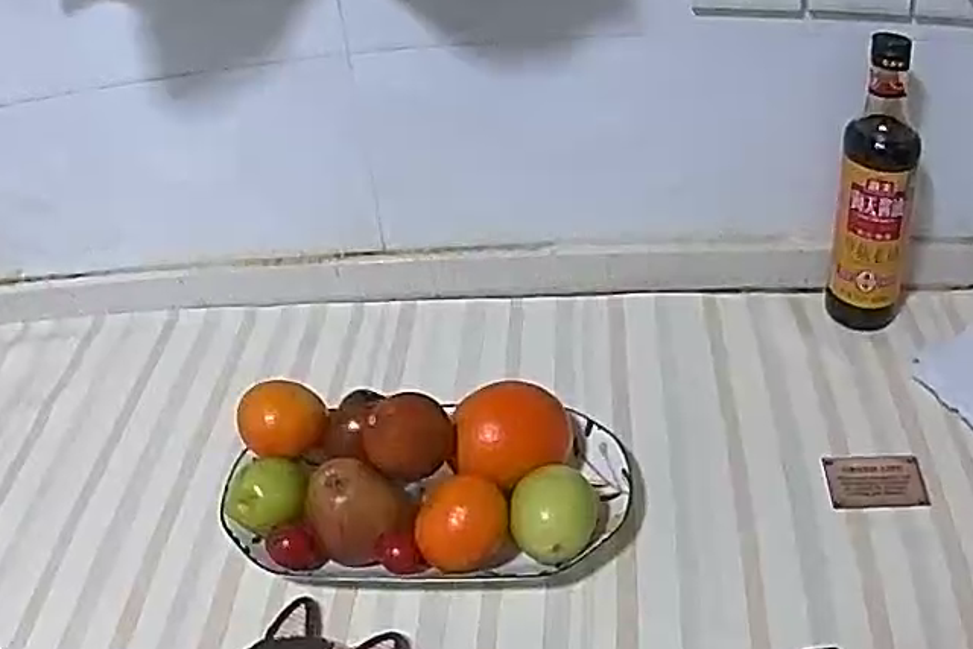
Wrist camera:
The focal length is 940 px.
<question>If the orange at (507, 432) slides left in the image, does the sideways gap between it and the sauce bottle at (877, 151) get smaller?</question>
<answer>no</answer>
<question>After mirroring the image left-to-right, which would appear higher, the orange at (507, 432) or the sauce bottle at (877, 151)?</question>
<answer>the sauce bottle</answer>
<question>If the image were flipped top to bottom before planning, on which side, left or right, would the sauce bottle at (877, 151) appear?</question>
<answer>right</answer>
<question>Which is nearer to bumping into the bottom border of the picture: the sauce bottle at (877, 151) or the orange at (507, 432)?</question>
<answer>the orange</answer>
